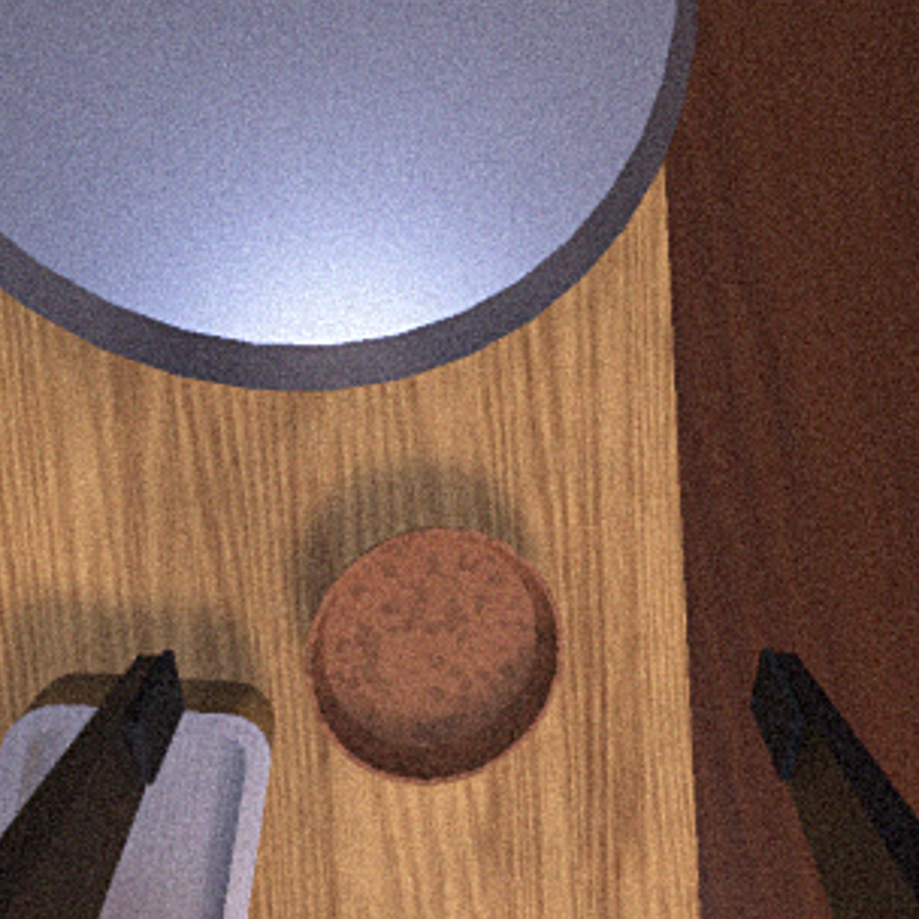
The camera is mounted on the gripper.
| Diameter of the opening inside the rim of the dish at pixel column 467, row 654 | 2.1 in |
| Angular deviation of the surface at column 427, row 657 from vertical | 90° |
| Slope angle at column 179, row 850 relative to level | 0° |
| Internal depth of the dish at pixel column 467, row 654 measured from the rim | 0.4 in |
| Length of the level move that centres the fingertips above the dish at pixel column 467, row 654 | 0.6 in |
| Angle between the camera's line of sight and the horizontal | 77° |
